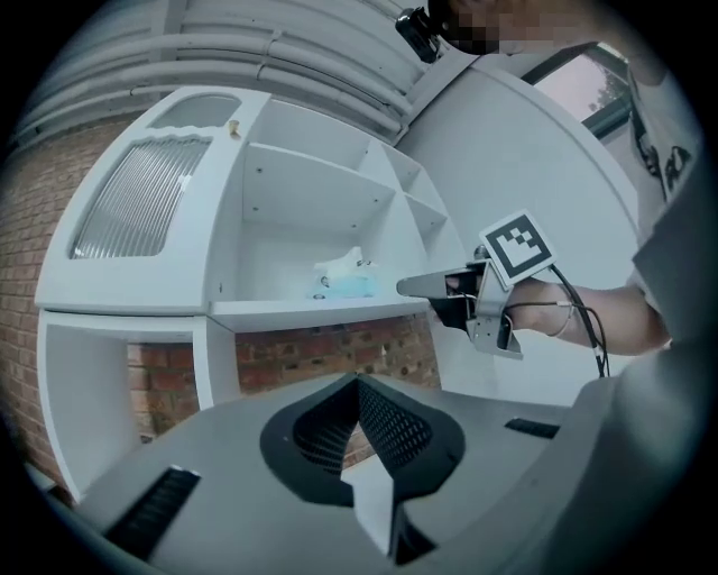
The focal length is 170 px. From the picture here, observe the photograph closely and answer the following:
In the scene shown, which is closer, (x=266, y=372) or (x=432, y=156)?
(x=266, y=372)

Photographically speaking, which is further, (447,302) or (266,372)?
(266,372)

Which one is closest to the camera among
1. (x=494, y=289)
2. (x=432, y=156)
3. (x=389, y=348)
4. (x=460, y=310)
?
(x=494, y=289)

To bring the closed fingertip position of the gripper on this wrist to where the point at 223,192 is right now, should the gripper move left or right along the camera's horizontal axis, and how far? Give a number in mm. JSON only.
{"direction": "left", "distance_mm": 185}

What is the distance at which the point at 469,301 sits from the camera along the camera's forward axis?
0.184 m

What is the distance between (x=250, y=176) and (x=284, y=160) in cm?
8.7

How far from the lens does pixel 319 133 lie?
17.85 inches

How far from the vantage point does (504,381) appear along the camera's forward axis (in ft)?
2.127

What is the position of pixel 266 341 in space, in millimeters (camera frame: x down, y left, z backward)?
(146, 251, -412)

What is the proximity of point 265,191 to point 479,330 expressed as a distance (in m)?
0.490

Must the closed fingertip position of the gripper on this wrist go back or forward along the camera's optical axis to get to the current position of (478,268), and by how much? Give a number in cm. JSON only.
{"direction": "forward", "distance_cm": 4.8}

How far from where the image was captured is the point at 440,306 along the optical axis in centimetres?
21.7

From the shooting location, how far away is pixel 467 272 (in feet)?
0.556

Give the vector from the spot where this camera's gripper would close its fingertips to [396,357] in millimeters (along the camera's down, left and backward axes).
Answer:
(223, -139, -523)

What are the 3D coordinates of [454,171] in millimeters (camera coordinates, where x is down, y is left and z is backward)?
(-724, -592, -844)

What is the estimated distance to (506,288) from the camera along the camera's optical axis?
0.129m

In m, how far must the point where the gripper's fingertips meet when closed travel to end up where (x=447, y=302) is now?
0.149

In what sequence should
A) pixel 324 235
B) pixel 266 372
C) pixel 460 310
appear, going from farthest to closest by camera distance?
pixel 324 235 > pixel 266 372 > pixel 460 310

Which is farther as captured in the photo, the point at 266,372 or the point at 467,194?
the point at 467,194

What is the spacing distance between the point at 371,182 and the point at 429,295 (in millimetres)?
336

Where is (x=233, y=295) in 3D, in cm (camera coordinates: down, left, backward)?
(1.7, 26.2, -30.7)

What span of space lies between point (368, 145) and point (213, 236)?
0.648 m

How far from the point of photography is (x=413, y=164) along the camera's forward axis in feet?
2.084

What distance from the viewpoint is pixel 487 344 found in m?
0.156

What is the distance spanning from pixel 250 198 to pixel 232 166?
186mm

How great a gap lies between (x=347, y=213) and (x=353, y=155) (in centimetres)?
30.5

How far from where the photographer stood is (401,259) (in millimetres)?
431
